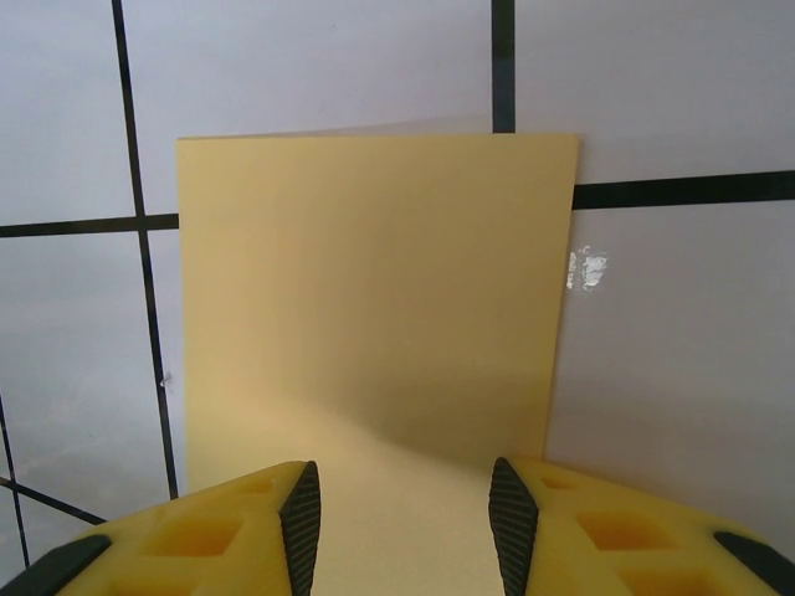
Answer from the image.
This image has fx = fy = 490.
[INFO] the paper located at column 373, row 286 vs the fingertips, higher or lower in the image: higher
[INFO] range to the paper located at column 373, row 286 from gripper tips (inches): 1.5
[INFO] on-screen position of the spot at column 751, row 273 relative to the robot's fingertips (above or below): above
